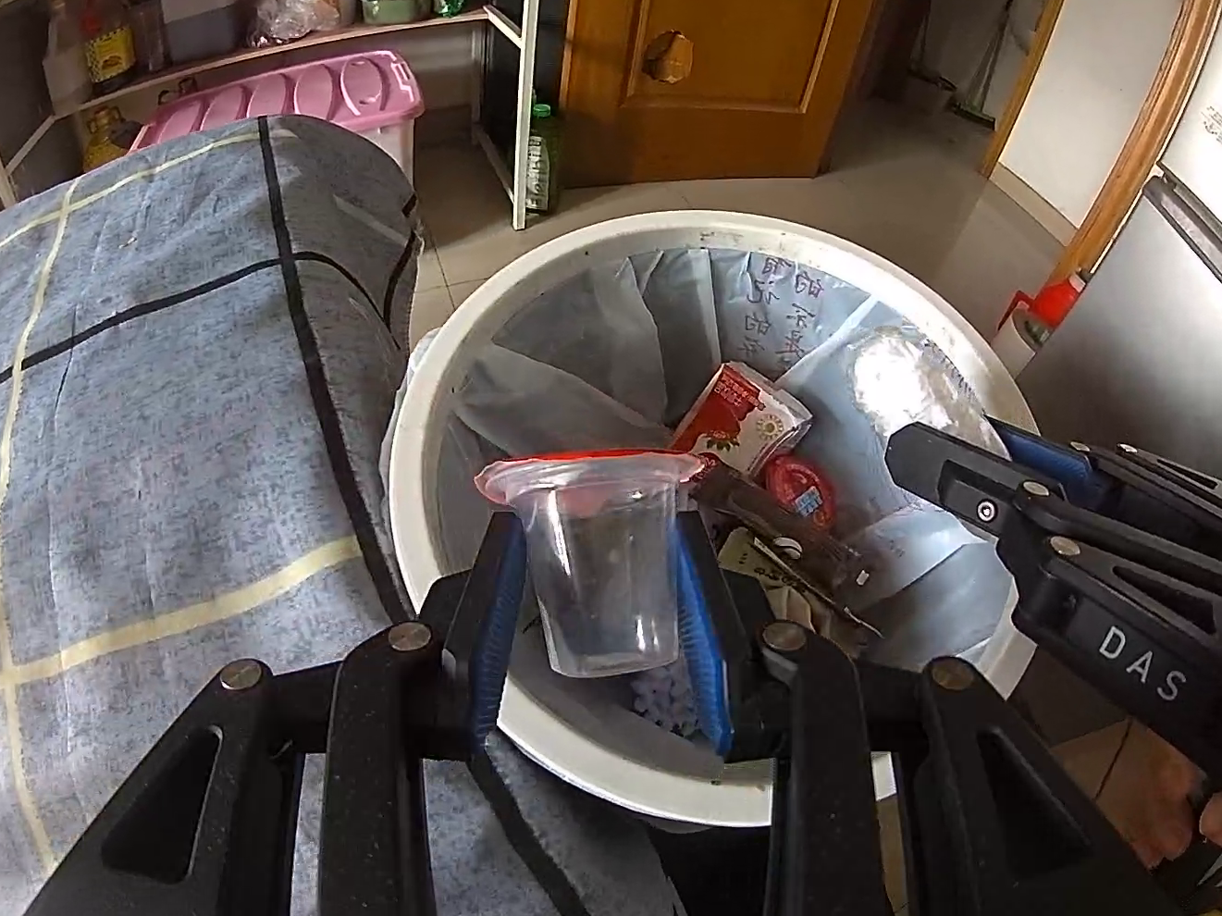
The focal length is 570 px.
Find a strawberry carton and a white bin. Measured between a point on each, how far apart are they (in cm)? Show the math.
Strawberry carton: at (742, 419), depth ≈ 27.9 cm
White bin: at (603, 749), depth ≈ 11.9 cm
Gap across the image ≈ 10.0 cm
Depth gap = 27.9 - 11.9 = 16.0 cm
Straight-line distance = sqrt(gap across the image^2 + depth gap^2) = sqrt(10.0^2 + 16.0^2) = 18.9 cm
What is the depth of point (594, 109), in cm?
111.0
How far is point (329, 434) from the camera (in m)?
0.175
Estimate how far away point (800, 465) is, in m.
0.278
